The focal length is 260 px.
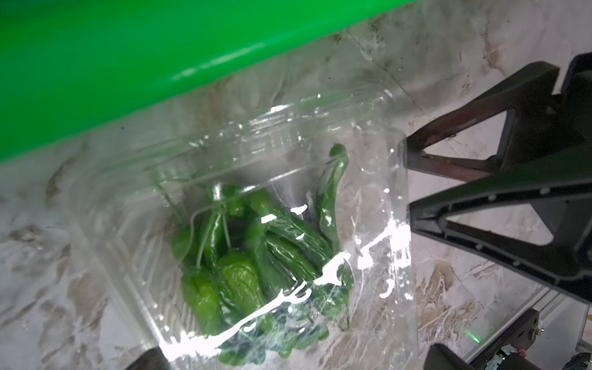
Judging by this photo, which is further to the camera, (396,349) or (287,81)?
(396,349)

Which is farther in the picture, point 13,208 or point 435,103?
point 435,103

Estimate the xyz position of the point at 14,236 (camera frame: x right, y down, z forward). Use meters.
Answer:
(-0.128, 0.022, 0.119)

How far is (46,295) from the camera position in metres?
0.13

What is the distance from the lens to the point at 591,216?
0.09 metres

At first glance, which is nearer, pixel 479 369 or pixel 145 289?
pixel 145 289

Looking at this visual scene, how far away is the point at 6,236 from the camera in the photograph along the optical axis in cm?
11.8

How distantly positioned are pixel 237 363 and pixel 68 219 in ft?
0.41

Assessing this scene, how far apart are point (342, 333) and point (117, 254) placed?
0.595 feet

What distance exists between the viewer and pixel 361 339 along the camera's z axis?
0.762ft

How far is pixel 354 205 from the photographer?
201 mm

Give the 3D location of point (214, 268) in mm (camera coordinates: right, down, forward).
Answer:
(-45, 44, 142)

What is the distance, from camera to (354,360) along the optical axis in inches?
9.24

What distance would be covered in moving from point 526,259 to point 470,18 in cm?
18.1

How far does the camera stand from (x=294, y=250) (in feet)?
0.52

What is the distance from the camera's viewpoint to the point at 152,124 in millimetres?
134

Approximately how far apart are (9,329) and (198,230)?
0.10 metres
